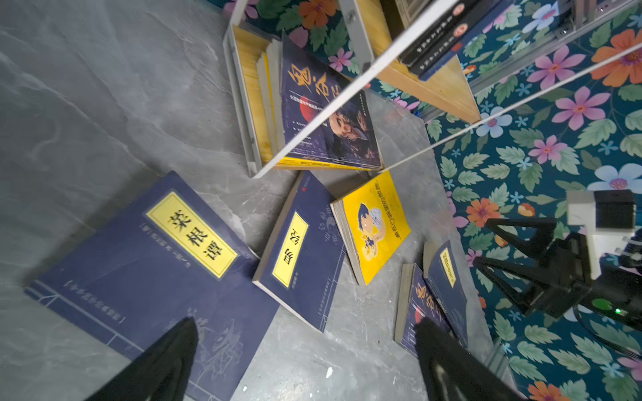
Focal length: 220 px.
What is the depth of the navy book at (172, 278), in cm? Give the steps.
True size ≈ 18.2 cm
Endpoints: (97, 231), (263, 336)
Size in the image = sqrt((263 - 97)^2 + (336 - 231)^2) = 196 px
Depth = focal length * true size / size in the image = 220 * 18.2 / 196 = 20.4 cm
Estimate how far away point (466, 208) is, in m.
0.77
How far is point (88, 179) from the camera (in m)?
0.20
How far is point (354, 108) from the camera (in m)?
0.39
